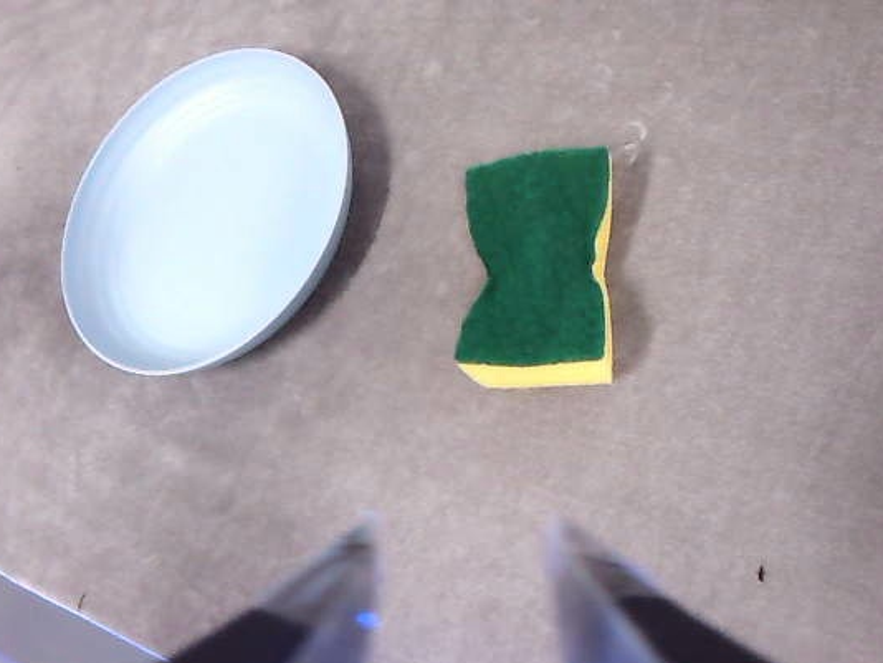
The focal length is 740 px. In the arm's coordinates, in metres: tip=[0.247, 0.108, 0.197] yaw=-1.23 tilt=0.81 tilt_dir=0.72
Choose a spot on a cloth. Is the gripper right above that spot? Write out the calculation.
Cloth: at (539, 267)
Spot straight below the gripper: (632, 617)
Gap right in the picture ≈ -0.022 m
Gap up in the picture ≈ 0.141 m
Picture right, in the arm's axes = (cos(yaw), sin(yaw)) = (cos(-1.23), sin(-1.23)) = (0.334, -0.942)
Picture up, in the arm's axes = (-sin(yaw), cos(yaw)) = (0.942, 0.334)
Move = gap right * picture right + gap up * picture up = -0.022 * (0.334, -0.942) + 0.141 * (0.942, 0.334) = (0.125, 0.068) m
Goal = tip + move = (0.247, 0.108) + (0.125, 0.068) = (0.372, 0.176) m
Distance to move = sqrt(0.125^2 + 0.068^2) = 0.142 m
Lined up (within 0.02 m)? 0.142 >= 0.02, so no
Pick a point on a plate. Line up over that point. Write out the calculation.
Plate: at (209, 205)
Spot straight below the gripper: (632, 617)
Gap right in the picture ≈ -0.229 m
Gap up in the picture ≈ 0.236 m
Picture right, in the arm's axes = (cos(yaw), sin(yaw)) = (cos(-1.23), sin(-1.23)) = (0.334, -0.942)
Picture up, in the arm's axes = (-sin(yaw), cos(yaw)) = (0.942, 0.334)
Move = gap right * picture right + gap up * picture up = -0.229 * (0.334, -0.942) + 0.236 * (0.942, 0.334) = (0.146, 0.295) m
Goal = tip + move = (0.247, 0.108) + (0.146, 0.295) = (0.393, 0.403) m
Distance to move = sqrt(0.146^2 + 0.295^2) = 0.329 m
Lined up before the move (within 0.02 m)? 0.329 >= 0.02, so no
